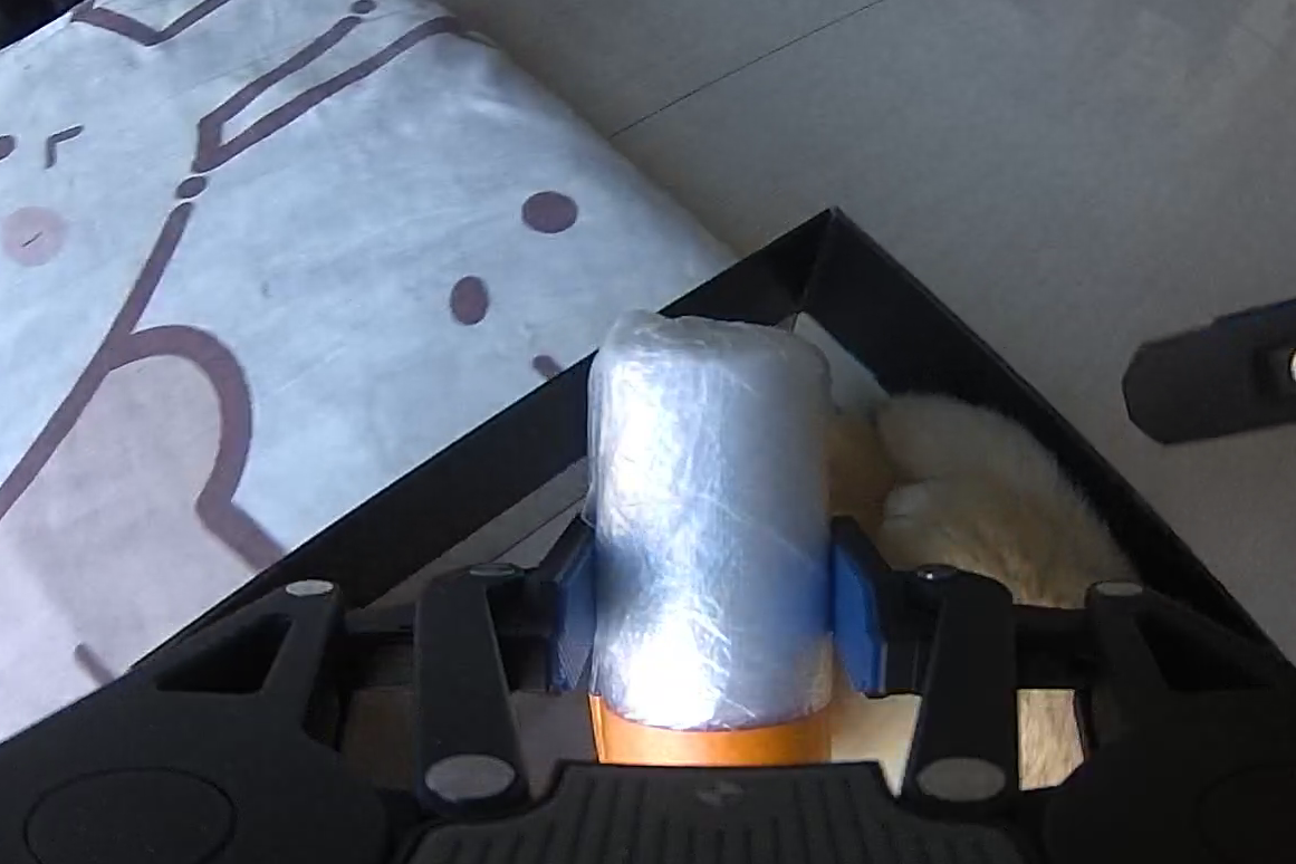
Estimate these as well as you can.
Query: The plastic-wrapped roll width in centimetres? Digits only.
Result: 3.7
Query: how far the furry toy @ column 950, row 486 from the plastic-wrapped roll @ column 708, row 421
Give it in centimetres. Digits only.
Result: 8.0
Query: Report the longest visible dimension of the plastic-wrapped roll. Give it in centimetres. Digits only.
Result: 6.5
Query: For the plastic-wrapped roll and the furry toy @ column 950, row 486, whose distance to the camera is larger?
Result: furry toy
